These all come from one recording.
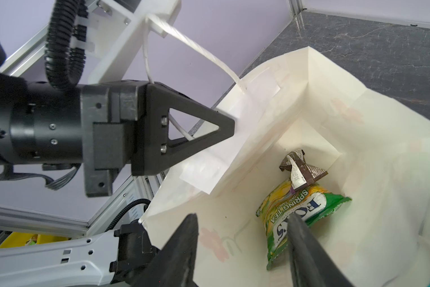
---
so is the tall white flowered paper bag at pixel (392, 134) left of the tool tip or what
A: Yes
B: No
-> B
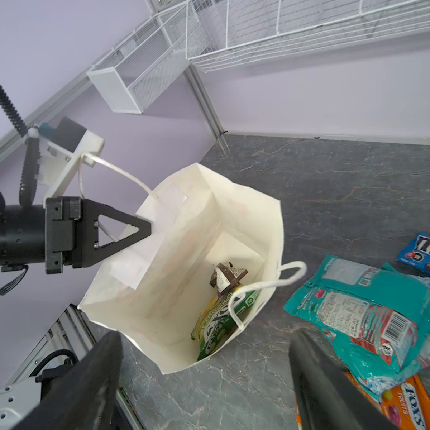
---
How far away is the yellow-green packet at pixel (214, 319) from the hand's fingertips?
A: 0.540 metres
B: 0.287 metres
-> B
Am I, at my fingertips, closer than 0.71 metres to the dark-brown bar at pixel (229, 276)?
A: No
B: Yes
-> B
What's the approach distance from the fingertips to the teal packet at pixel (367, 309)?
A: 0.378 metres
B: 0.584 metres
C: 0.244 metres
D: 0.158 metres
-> D
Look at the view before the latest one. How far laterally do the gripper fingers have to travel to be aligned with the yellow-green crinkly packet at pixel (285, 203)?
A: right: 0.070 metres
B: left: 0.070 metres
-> A
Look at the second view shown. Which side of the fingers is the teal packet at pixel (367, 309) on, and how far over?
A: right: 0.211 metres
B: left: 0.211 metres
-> A
